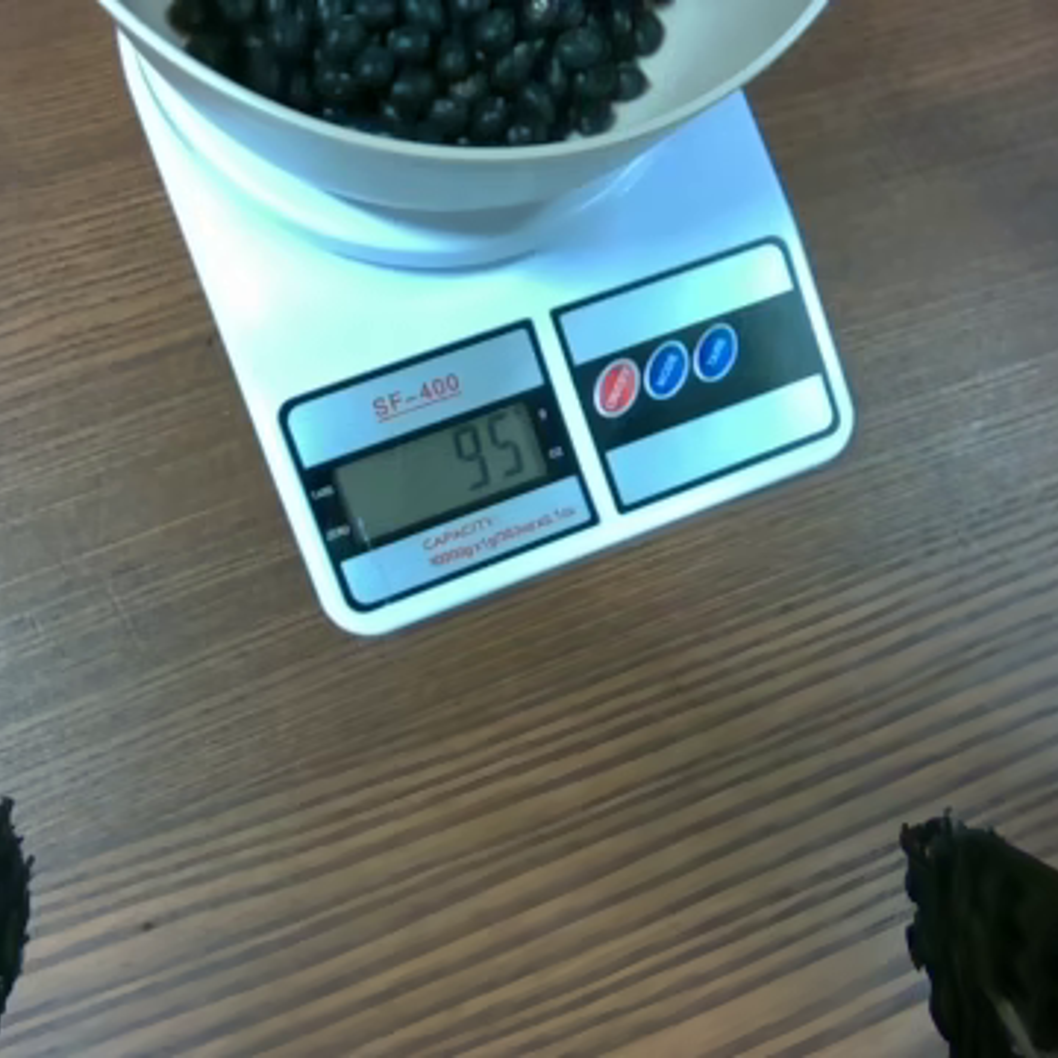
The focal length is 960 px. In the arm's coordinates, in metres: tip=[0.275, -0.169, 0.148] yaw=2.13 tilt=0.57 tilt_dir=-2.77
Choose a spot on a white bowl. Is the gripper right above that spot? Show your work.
White bowl: at (380, 171)
Going straight down, the gripper lands at: (412, 716)
Offset right in the picture ≈ -0.012 m
Offset up in the picture ≈ 0.105 m
Picture right, in the arm's axes = (cos(yaw), sin(yaw)) = (cos(2.13), sin(2.13)) = (-0.531, 0.848)
Picture up, in the arm's axes = (-sin(yaw), cos(yaw)) = (-0.848, -0.531)
Move = offset right × picture right + offset up × picture up = -0.012 × (-0.531, 0.848) + 0.105 × (-0.848, -0.531) = (-0.083, -0.066) m
Goal = tip + move = (0.275, -0.169) + (-0.083, -0.066) = (0.192, -0.235) m
Distance to move = √((-0.083)² + (-0.066)²) = 0.106 m
Lined up (within 0.02 m)? 0.106 ≥ 0.02, so no
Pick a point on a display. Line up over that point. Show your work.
Display: at (471, 459)
Going straight down, the gripper lands at: (412, 716)
Offset right in the picture ≈ 0.012 m
Offset up in the picture ≈ 0.066 m
Picture right, in the arm's axes = (cos(yaw), sin(yaw)) = (cos(2.13), sin(2.13)) = (-0.531, 0.848)
Picture up, in the arm's axes = (-sin(yaw), cos(yaw)) = (-0.848, -0.531)
Move = offset right × picture right + offset up × picture up = 0.012 × (-0.531, 0.848) + 0.066 × (-0.848, -0.531) = (-0.062, -0.025) m
Goal = tip + move = (0.275, -0.169) + (-0.062, -0.025) = (0.213, -0.194) m
Distance to move = √((-0.062)² + (-0.025)²) = 0.067 m
Lined up already (within 0.02 m)? 0.067 ≥ 0.02, so no
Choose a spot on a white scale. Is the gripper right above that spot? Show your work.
White scale: at (536, 377)
Going straight down, the gripper lands at: (412, 716)
Offset right in the picture ≈ 0.028 m
Offset up in the picture ≈ 0.086 m
Picture right, in the arm's axes = (cos(yaw), sin(yaw)) = (cos(2.13), sin(2.13)) = (-0.531, 0.848)
Picture up, in the arm's axes = (-sin(yaw), cos(yaw)) = (-0.848, -0.531)
Move = offset right × picture right + offset up × picture up = 0.028 × (-0.531, 0.848) + 0.086 × (-0.848, -0.531) = (-0.088, -0.022) m
Goal = tip + move = (0.275, -0.169) + (-0.088, -0.022) = (0.187, -0.191) m
Distance to move = √((-0.088)² + (-0.022)²) = 0.091 m
Lined up (within 0.02 m)? 0.091 ≥ 0.02, so no
